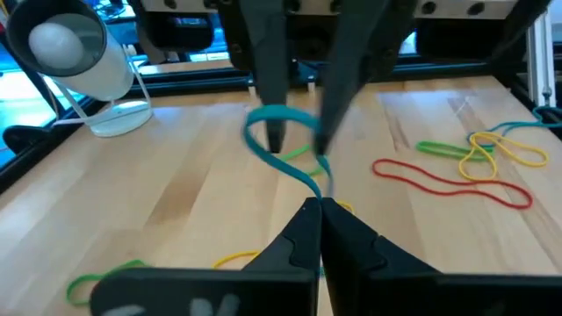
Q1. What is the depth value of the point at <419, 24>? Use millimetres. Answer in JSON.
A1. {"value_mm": 141}

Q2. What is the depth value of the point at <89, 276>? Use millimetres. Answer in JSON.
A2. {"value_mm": 268}

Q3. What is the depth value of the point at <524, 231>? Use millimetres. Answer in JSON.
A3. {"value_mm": 249}

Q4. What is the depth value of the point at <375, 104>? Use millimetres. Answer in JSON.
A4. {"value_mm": 439}

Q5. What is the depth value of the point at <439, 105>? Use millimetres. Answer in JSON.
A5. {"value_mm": 417}

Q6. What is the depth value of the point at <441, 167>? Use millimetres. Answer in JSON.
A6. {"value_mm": 321}

